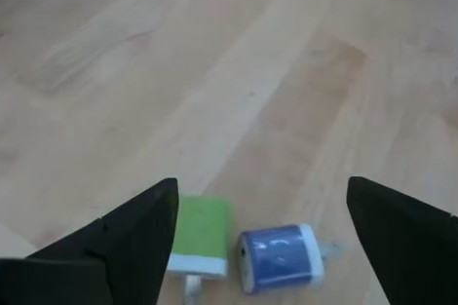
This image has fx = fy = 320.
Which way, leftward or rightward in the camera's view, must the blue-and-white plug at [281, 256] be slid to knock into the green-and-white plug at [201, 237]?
leftward
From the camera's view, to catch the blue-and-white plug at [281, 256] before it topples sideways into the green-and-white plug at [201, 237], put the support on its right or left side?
left
